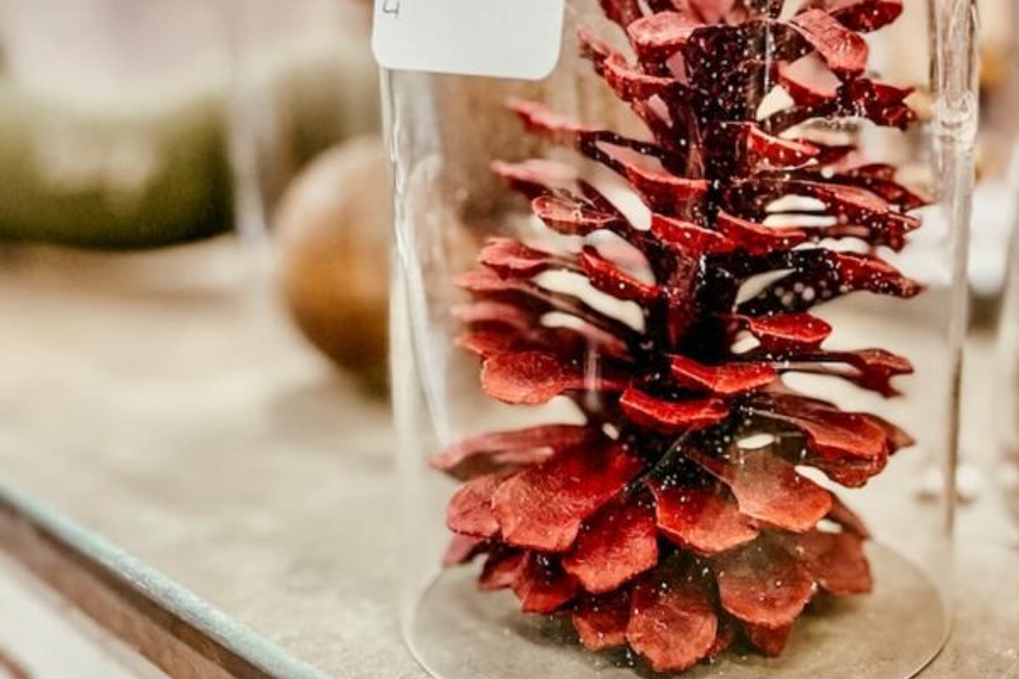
### Estimate how far the red pinecone located at [693, 308] lies from the wooden sphere located at [340, 253] in the physical scene.
[1] 6.5 centimetres [2] 26.0 centimetres [3] 10.3 centimetres [4] 16.3 centimetres
[4] 16.3 centimetres

### Which is further into the scene, the wooden sphere located at [340, 253] or the red pinecone located at [693, 308]?
[1] the red pinecone [2] the wooden sphere
[2] the wooden sphere

### The glass cloche located at [676, 82] and the surface at [67, 150]: which of them is farther from the lens?
[1] the glass cloche located at [676, 82] [2] the surface at [67, 150]
[2] the surface at [67, 150]

### Pick the nearer of the surface at [318, 250] and the surface at [630, 618].
[1] the surface at [630, 618] [2] the surface at [318, 250]
[1] the surface at [630, 618]

